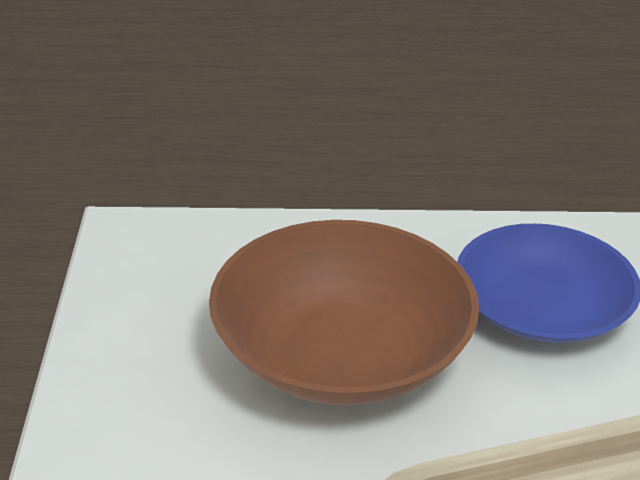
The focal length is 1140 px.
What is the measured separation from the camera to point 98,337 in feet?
1.65

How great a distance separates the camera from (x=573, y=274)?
537 millimetres

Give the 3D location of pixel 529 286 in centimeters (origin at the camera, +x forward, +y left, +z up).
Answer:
(53.0, -9.8, -2.2)

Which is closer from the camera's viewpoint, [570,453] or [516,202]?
[570,453]

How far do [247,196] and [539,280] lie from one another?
1185mm

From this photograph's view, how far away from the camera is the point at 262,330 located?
49.7cm

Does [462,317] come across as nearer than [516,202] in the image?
Yes

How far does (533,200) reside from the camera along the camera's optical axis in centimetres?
169.9

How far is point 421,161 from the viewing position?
1.78m

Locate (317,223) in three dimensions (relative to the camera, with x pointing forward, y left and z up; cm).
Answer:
(52.0, 0.1, 0.8)

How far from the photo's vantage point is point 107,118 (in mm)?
1871

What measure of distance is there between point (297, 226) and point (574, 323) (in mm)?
132

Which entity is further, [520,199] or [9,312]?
[520,199]

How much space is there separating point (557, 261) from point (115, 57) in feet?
5.29

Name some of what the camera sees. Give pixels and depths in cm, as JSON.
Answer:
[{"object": "bowl", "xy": [343, 310], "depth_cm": 51.4}]

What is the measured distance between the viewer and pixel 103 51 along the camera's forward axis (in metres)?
2.06

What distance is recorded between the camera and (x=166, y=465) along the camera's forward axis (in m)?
0.44
